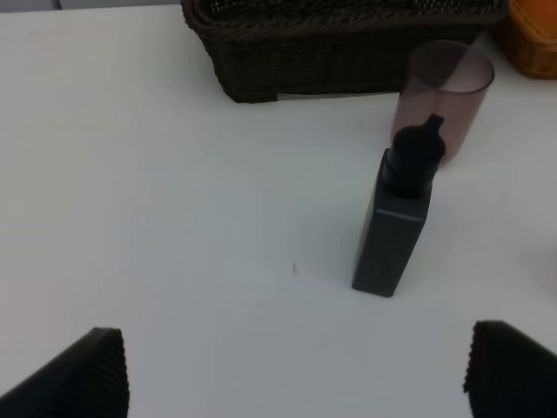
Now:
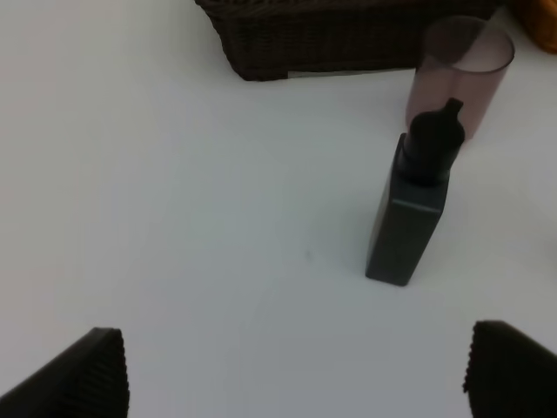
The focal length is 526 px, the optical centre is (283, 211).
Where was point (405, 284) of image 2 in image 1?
[390, 295]
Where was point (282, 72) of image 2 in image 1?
[272, 95]
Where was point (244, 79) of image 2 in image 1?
[235, 101]
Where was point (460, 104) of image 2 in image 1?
[441, 119]
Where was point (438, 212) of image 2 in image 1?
[421, 220]
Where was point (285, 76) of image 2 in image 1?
[275, 98]
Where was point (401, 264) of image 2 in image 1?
[387, 275]
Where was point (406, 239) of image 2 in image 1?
[391, 249]
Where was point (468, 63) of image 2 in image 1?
[451, 84]
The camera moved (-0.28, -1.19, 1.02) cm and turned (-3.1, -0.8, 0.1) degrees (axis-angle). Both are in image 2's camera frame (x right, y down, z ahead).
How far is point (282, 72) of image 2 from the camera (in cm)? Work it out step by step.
Same point in image 1: (272, 95)
Lens distortion: small
With the camera's turn undone = (272, 95) rotated by (3.1, 0.8, -0.1) degrees = (279, 65)
Shift in y = 65 - 72 = -7 px, too small to triangulate
Estimated depth ≈ 51.1 cm
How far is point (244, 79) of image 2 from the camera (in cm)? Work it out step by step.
Same point in image 1: (235, 101)
Lens distortion: small
With the camera's turn undone = (235, 101) rotated by (3.1, 0.8, -0.1) degrees = (242, 71)
Shift in y = 71 - 79 = -8 px, too small to triangulate
Estimated depth ≈ 52.0 cm
